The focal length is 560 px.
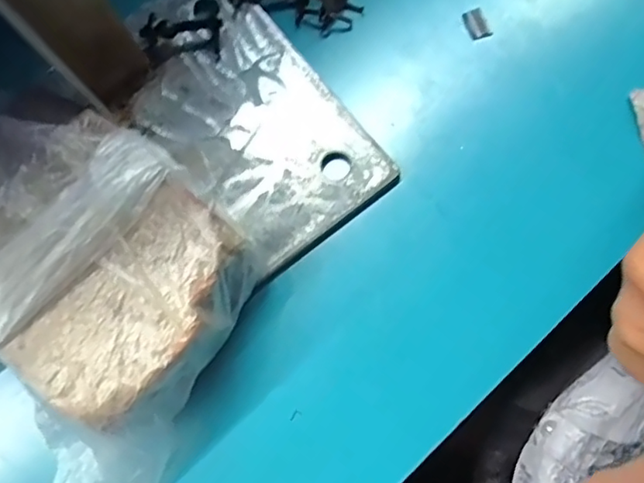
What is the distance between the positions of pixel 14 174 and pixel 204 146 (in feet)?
0.343

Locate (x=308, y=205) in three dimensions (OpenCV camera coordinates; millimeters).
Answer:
(-7, -21, 334)

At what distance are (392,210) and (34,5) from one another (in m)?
0.210

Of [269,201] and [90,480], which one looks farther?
[269,201]

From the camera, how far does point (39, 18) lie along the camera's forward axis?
28.4 centimetres

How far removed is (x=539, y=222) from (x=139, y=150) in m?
0.228

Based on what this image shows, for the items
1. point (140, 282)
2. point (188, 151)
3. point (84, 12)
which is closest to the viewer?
point (140, 282)

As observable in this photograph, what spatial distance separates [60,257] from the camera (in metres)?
0.267

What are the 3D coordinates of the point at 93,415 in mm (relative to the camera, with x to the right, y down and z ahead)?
(-100, 77, 256)

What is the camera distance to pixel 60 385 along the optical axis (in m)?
0.259

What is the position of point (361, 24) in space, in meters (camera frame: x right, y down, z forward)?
(0.027, -0.143, 0.369)

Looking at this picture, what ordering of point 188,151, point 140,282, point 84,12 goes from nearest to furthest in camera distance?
point 140,282 < point 84,12 < point 188,151

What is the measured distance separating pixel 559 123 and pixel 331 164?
0.148 meters

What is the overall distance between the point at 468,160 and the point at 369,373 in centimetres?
14.5

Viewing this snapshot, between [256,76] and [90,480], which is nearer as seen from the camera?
[90,480]

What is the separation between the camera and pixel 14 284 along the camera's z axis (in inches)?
10.38

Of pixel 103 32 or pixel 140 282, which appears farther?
pixel 103 32

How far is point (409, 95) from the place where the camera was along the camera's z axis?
1.151 ft

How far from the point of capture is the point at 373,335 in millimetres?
339

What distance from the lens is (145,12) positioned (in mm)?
374

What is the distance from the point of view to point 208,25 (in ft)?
1.206

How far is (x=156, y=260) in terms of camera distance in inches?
10.87

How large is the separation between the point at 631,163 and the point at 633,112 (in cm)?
3.3
